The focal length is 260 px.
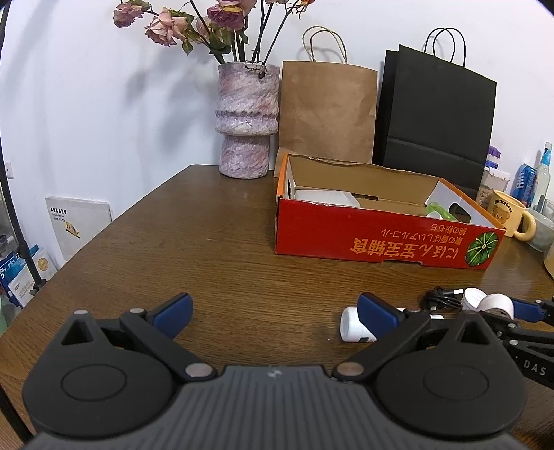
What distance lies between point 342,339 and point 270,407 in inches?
6.31

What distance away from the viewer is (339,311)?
0.742 feet

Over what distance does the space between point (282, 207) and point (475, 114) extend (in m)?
0.481

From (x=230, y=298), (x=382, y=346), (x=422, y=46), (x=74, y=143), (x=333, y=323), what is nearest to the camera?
(x=382, y=346)

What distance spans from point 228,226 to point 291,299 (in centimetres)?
15.7

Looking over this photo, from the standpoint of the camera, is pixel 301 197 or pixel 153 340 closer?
pixel 153 340

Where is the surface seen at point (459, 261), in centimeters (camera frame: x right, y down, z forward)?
(24.9, 4.1, 28.6)

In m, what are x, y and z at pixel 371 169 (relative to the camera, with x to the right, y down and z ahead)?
(0.182, -0.117, 0.461)

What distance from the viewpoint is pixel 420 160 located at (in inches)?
17.84

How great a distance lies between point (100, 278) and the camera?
23.1cm

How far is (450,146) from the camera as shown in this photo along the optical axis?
42.6 cm

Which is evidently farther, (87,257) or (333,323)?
(87,257)

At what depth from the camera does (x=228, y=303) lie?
0.228m

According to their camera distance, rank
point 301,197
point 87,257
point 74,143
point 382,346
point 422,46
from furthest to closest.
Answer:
point 74,143
point 422,46
point 301,197
point 87,257
point 382,346

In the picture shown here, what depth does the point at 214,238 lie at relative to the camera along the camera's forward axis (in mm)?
323

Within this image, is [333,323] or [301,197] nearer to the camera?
[333,323]

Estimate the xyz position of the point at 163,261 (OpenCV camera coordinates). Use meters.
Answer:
(-0.127, 0.034, 0.271)

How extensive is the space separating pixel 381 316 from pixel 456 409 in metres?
0.072

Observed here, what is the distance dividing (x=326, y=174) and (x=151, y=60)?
1.796ft

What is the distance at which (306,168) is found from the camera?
18.52 inches

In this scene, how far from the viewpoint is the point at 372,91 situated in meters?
0.457

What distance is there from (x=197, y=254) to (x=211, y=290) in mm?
63

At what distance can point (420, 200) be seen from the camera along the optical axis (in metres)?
0.479
